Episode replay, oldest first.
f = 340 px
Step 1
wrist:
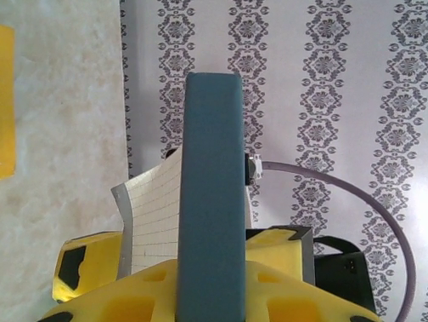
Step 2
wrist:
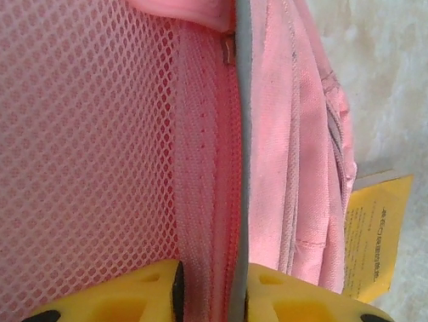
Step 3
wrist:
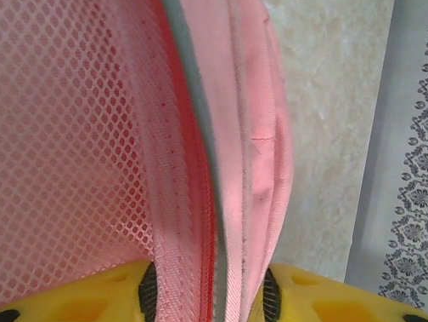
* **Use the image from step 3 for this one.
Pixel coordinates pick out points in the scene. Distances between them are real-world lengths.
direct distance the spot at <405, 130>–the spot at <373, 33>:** 19.0 centimetres.
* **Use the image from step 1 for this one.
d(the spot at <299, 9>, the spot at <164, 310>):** 59.2 centimetres.
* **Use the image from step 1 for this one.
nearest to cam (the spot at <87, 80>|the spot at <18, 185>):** The spot at <18, 185>.
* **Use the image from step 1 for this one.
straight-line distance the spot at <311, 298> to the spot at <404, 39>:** 59.5 centimetres.
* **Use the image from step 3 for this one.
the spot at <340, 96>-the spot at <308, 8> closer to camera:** The spot at <308, 8>.
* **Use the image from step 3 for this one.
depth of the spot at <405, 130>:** 56.1 centimetres.
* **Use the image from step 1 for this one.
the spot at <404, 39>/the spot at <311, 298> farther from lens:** The spot at <404, 39>.
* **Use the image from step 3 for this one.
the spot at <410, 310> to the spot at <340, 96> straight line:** 38.8 centimetres.
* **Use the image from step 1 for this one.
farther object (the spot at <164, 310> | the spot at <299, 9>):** The spot at <299, 9>.
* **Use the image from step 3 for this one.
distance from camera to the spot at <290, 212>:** 37.9 centimetres.
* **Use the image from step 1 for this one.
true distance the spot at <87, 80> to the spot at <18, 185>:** 18.2 centimetres.
